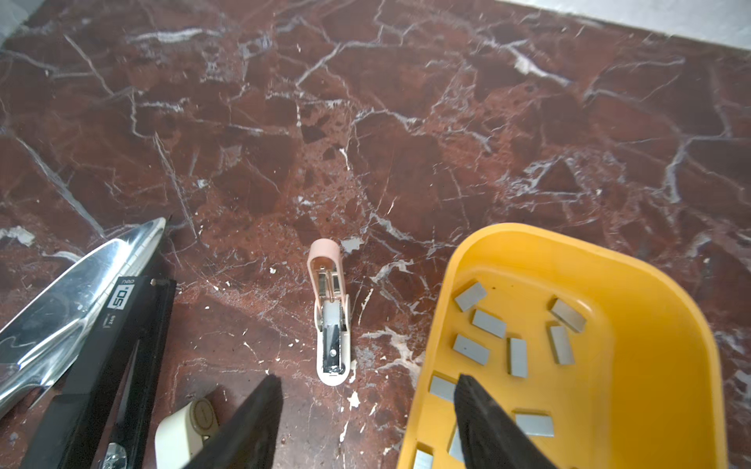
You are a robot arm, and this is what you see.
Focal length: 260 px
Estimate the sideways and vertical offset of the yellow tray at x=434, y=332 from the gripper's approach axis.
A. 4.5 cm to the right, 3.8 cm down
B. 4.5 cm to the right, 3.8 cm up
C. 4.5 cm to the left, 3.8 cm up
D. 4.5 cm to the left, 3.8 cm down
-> A
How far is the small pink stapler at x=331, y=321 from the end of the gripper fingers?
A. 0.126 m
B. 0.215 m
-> A
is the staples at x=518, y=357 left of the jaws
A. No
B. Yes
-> A
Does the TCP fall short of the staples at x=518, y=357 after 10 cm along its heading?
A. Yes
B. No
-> B
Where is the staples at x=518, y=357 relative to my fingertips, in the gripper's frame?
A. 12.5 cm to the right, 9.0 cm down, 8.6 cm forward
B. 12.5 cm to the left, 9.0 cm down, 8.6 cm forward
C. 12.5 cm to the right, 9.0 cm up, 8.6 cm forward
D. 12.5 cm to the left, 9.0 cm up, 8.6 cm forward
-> A
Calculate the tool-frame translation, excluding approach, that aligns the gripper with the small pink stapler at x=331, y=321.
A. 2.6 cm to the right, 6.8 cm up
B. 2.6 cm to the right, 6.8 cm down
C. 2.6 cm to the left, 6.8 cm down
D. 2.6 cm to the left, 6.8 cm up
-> C
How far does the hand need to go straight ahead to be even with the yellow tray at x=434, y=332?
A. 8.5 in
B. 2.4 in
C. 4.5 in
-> B
